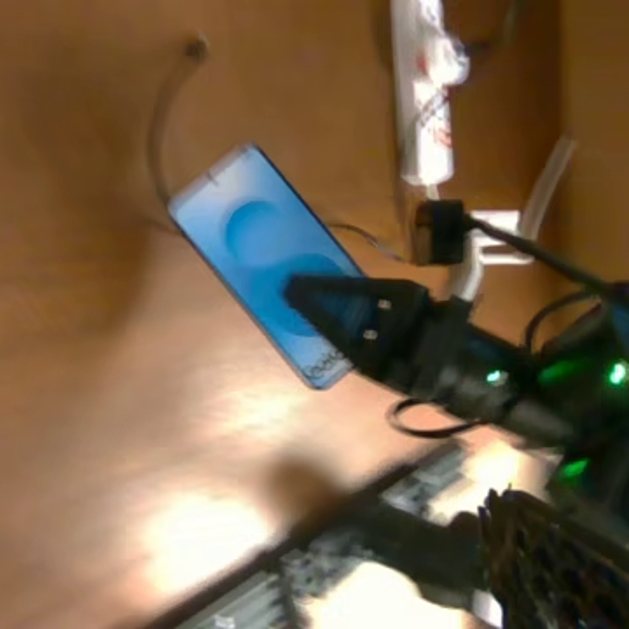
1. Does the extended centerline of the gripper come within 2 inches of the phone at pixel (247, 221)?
Yes
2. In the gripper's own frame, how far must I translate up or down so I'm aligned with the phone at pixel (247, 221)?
Down by 1.4 inches
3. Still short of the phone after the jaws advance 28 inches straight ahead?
No
